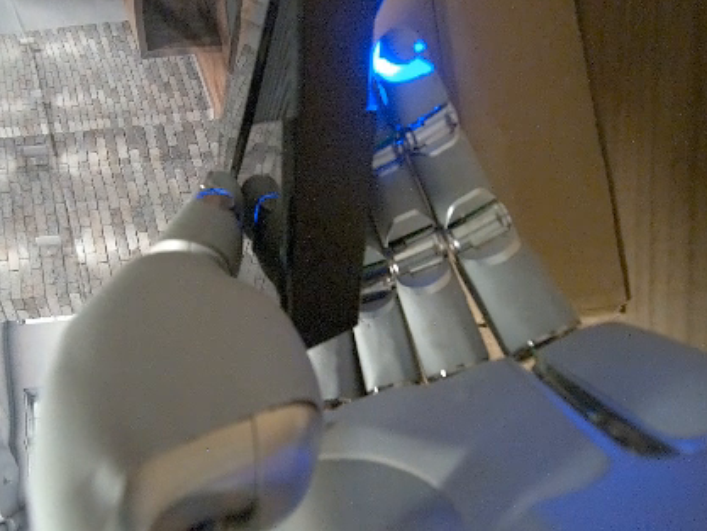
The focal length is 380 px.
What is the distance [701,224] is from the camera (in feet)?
0.49

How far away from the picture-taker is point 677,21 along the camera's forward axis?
0.499 feet

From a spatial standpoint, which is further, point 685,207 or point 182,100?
point 182,100

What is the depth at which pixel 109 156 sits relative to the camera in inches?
22.19

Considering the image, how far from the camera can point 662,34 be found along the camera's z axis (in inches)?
6.17

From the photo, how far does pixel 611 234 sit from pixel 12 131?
757 mm

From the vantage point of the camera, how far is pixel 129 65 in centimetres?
54.6

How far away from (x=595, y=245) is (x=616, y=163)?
3.2cm

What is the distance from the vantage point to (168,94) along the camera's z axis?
1.854 ft

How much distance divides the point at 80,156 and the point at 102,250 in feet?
0.46

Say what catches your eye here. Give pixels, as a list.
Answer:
- dark slab [326,172]

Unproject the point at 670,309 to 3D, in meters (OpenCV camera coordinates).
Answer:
(0.115, 0.016, 0.159)

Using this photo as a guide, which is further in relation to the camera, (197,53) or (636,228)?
(197,53)

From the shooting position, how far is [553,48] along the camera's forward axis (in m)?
0.19

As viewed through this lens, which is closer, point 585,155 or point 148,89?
point 585,155

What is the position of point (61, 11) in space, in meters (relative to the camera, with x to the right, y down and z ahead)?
(-0.430, -0.344, 0.513)

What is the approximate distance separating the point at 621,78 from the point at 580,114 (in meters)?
0.02

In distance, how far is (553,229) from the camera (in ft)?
0.62
